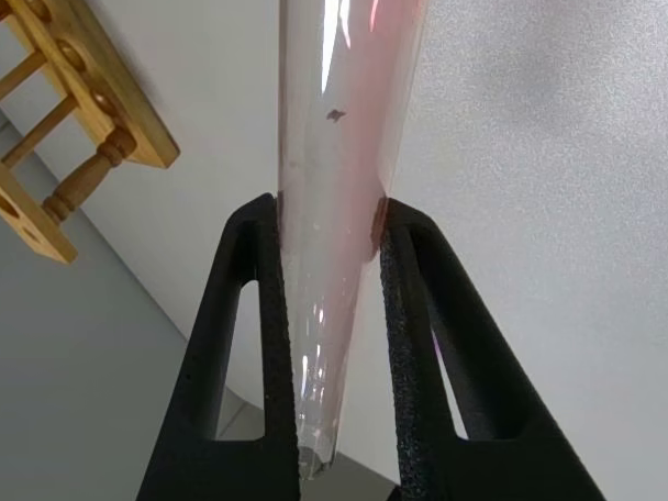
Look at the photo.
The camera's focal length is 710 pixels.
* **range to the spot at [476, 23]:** 20.1 cm
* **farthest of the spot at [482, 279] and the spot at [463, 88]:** The spot at [482, 279]
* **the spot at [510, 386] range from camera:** 9.2 cm
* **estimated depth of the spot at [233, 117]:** 31.9 cm
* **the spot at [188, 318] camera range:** 64.4 cm
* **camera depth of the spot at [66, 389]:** 62.1 cm
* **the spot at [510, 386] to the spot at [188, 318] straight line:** 57.5 cm
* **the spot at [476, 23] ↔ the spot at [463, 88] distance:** 2.6 cm
